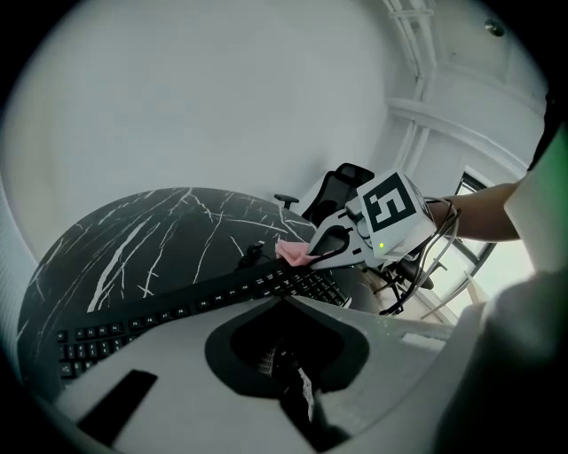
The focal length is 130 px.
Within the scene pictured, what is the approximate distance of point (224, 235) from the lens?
0.302 metres

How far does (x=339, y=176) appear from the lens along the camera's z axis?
1.084m

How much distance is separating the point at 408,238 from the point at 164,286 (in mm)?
320

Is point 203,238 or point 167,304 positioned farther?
point 203,238

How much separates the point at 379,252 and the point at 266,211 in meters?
0.397

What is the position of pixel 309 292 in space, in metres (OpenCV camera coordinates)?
(0.042, 0.107, 0.206)

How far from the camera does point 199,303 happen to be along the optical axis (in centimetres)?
13.4

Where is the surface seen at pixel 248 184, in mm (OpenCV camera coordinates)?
(-239, -288, 859)

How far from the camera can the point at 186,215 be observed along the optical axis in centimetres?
31.9

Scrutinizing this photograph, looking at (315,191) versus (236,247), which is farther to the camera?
(315,191)

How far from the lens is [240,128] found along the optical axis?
2.062ft

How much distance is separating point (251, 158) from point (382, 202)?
0.816m

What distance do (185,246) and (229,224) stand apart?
130 millimetres

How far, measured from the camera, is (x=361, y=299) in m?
0.256

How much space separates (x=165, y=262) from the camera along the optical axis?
0.190m

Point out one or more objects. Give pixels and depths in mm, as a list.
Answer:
- keyboard (187, 306): 126 mm
- cloth (290, 250): 251 mm

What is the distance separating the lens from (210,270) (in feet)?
0.697

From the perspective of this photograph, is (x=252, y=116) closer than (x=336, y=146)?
Yes
